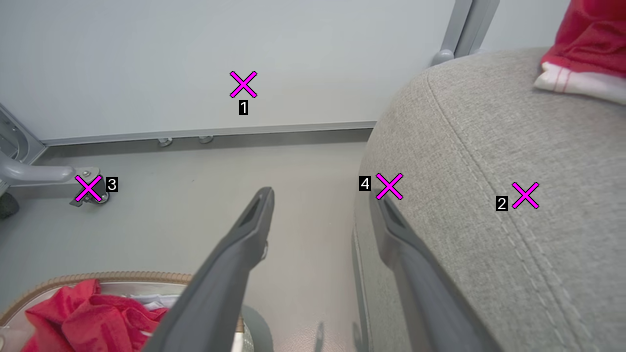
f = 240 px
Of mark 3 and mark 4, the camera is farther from mark 3.
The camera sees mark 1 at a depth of 19.3 inches.
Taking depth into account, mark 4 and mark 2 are 3.7 inches apart.
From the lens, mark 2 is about 4.5 inches away.
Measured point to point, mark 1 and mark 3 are 15.8 inches apart.
